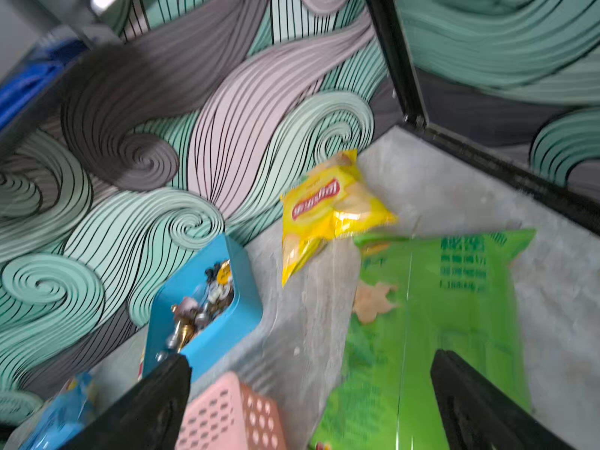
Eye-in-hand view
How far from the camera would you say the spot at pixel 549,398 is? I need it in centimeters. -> Maybe 18.5 cm.
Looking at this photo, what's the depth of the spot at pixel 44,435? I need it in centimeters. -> Around 41.4 cm.
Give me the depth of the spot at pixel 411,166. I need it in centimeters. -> 39.2 cm.
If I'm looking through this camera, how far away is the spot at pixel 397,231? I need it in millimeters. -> I'd say 338 mm.
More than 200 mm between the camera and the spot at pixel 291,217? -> Yes
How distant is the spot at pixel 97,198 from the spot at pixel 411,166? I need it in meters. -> About 0.536 m apart.
